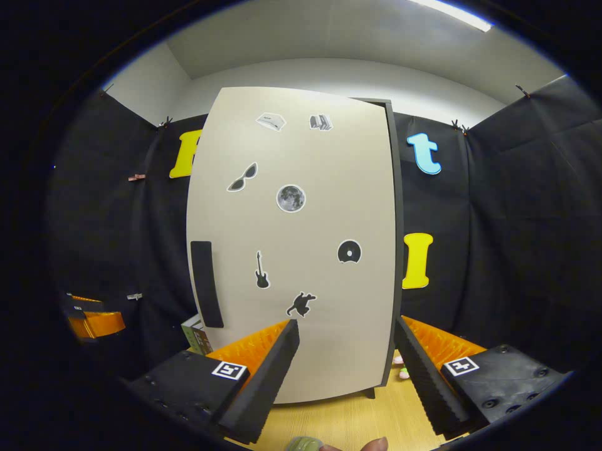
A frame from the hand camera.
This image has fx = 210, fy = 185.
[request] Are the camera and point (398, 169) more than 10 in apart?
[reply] Yes
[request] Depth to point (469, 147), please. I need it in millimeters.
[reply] About 836 mm
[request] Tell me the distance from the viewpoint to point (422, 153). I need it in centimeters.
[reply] About 86.0 cm
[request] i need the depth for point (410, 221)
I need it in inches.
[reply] About 34.2 in
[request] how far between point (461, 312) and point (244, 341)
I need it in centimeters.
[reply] About 130.2 cm
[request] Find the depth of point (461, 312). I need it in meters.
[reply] About 0.806 m
